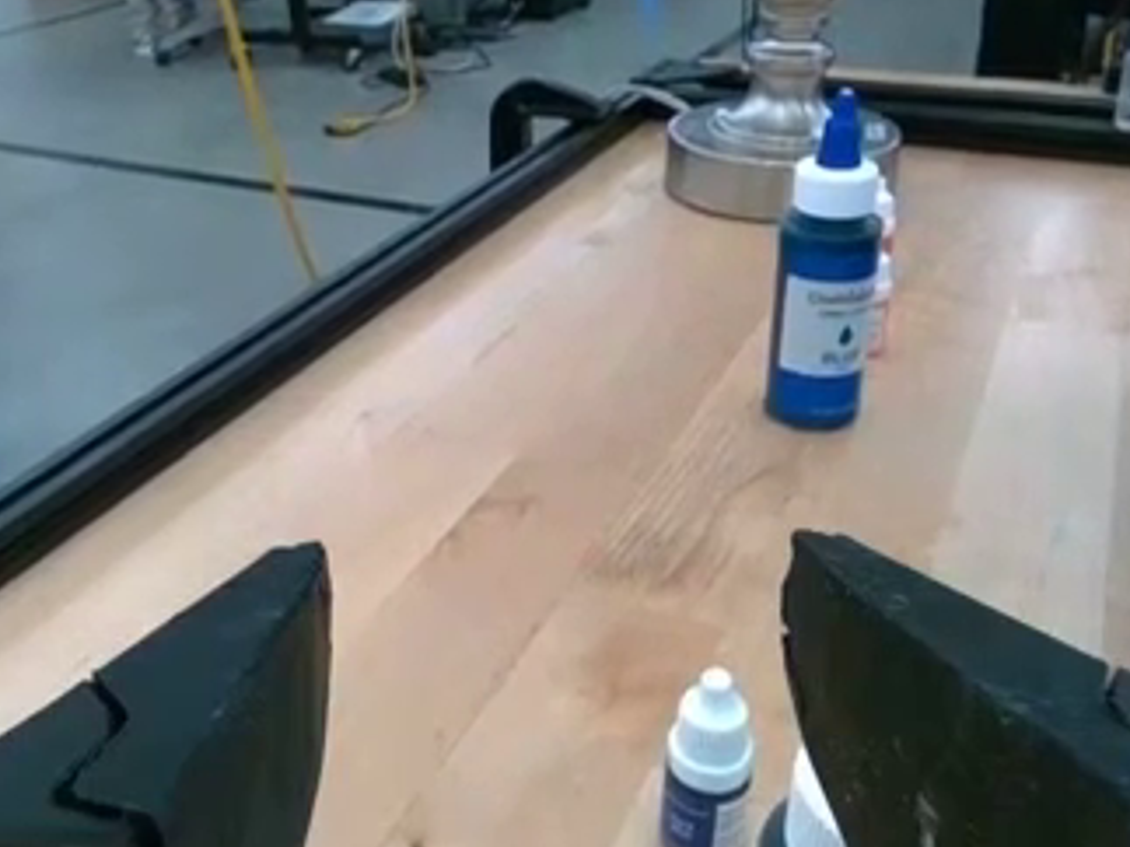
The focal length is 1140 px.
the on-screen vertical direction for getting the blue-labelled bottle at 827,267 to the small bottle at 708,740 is down
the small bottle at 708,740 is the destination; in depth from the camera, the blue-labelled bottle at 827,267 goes closer
